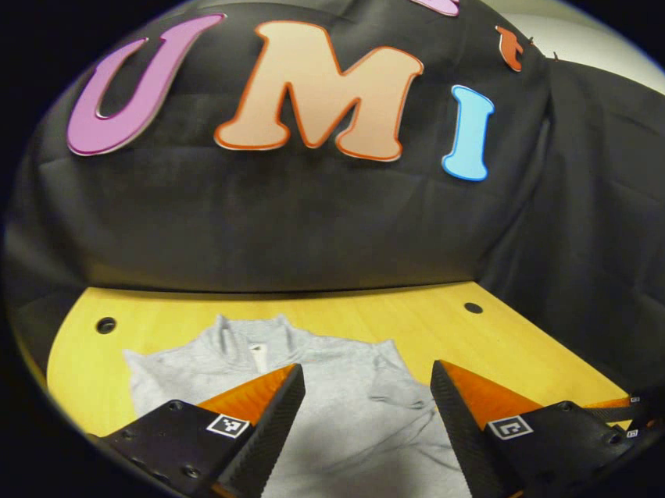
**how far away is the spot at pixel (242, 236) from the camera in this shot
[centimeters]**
40.5

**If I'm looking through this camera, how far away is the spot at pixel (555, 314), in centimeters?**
50.8

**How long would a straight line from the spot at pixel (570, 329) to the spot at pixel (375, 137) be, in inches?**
31.4

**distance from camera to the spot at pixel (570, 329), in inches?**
17.7

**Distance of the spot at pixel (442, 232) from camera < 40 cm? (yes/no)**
no

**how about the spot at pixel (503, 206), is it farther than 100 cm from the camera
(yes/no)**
no

